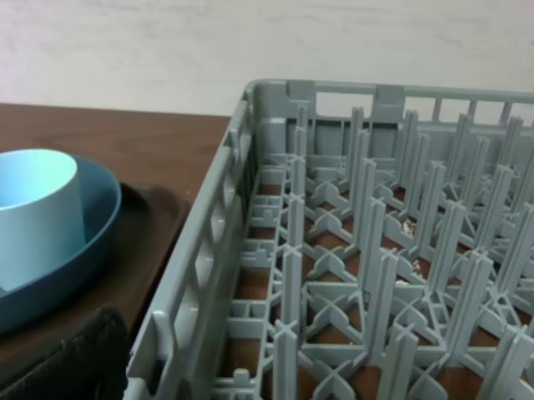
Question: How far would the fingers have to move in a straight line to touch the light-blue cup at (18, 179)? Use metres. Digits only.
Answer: 0.314

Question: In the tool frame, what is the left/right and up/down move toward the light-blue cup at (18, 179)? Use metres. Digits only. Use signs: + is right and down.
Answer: [-0.228, 0.055]

